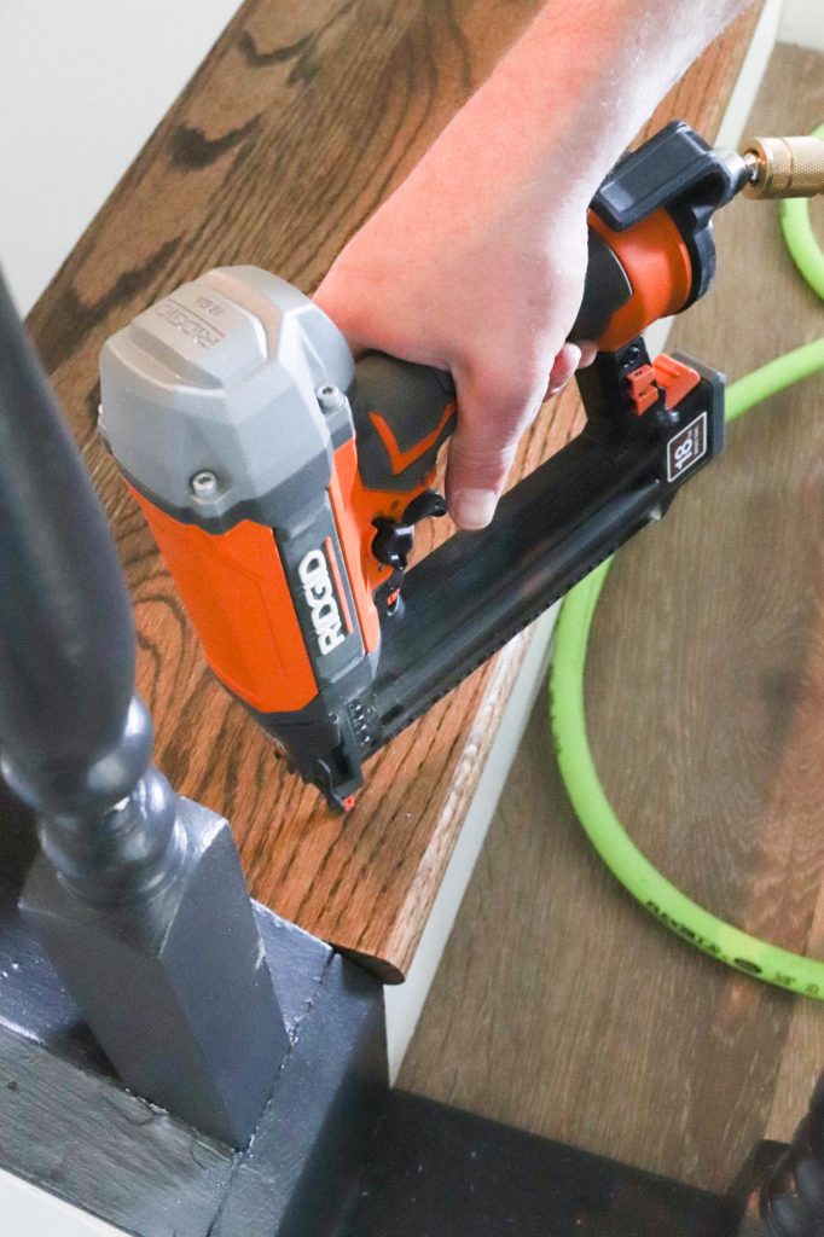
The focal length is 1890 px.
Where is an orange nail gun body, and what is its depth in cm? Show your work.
Position in the image: (359, 469)
Opposite edges: (181, 593), (744, 176)
Size in the image = √((744 − 181)² + (593 − 176)²) = 701 px
Physical size ≈ 25.0 cm
Distance = focal length × physical size / size in the image = 1890 × 25.0 / 701 = 67.4 cm
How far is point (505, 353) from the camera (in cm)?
65.8
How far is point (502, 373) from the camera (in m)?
0.662
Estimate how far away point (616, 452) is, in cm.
82.8
